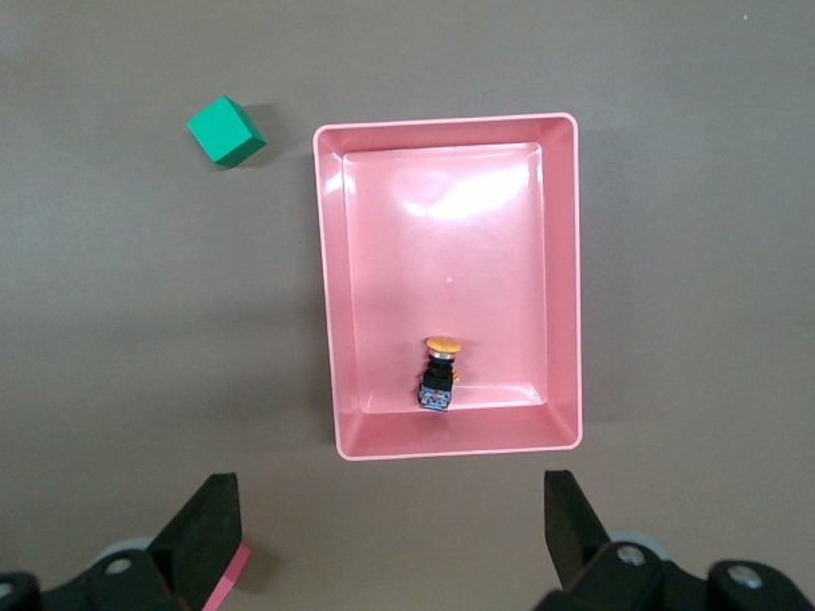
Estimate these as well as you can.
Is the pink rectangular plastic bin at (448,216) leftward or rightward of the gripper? Right.
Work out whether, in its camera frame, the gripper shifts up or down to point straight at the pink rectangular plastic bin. Up.
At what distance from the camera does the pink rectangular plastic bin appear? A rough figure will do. Roughly 581 millimeters.
